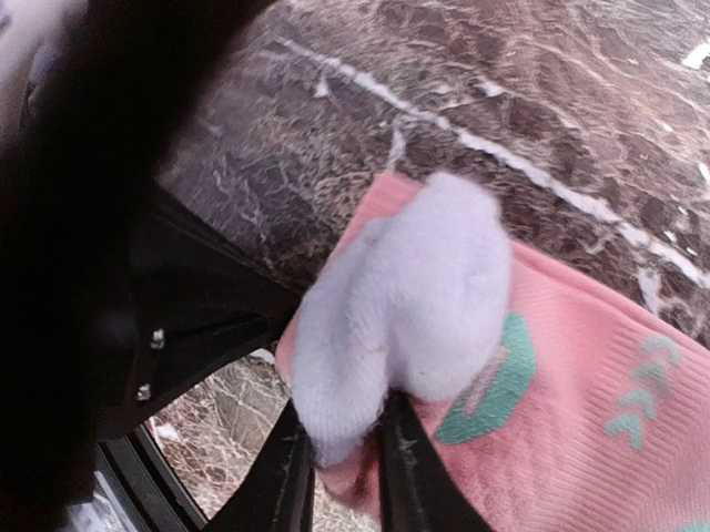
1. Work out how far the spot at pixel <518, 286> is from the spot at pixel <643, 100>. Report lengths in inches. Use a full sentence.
Measured point to point, the spot at pixel <518, 286> and the spot at pixel <643, 100> are 3.8 inches apart.
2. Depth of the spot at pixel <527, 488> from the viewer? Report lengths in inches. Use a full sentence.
Relative to the camera, the spot at pixel <527, 488> sits at a depth of 3.9 inches.
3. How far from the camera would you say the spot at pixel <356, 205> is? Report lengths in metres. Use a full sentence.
The distance from the camera to the spot at pixel <356, 205> is 0.141 metres.
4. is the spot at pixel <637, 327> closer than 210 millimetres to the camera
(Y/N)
Y
